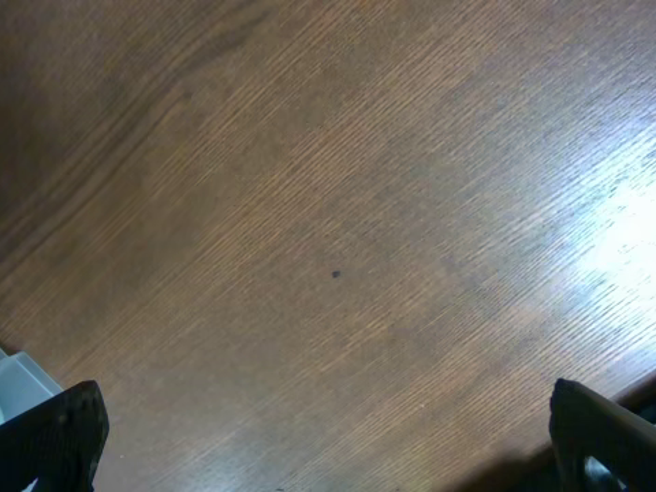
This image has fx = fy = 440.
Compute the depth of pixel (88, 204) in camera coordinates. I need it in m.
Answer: Looking through the camera, pixel (88, 204) is about 0.277 metres away.
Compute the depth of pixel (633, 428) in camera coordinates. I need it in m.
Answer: Looking through the camera, pixel (633, 428) is about 0.071 metres away.
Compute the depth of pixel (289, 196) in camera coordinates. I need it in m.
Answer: Looking through the camera, pixel (289, 196) is about 0.267 metres away.
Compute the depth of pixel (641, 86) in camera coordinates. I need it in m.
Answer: Looking through the camera, pixel (641, 86) is about 0.240 metres away.
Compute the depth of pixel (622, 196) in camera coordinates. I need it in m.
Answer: Looking through the camera, pixel (622, 196) is about 0.253 metres away.
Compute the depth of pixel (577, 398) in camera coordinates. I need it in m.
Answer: Looking through the camera, pixel (577, 398) is about 0.084 metres away.
